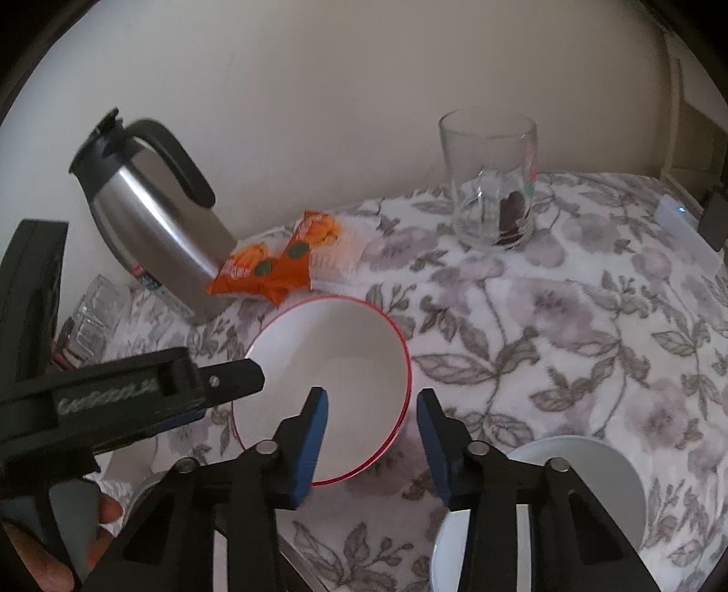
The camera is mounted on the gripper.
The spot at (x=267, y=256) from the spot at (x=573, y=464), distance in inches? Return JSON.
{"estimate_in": 11.8}
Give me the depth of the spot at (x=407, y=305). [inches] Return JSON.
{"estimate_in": 8.9}
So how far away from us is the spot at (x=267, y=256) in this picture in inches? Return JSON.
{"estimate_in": 10.6}
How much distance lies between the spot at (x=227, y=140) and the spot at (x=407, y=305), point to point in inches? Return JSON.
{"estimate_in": 12.4}
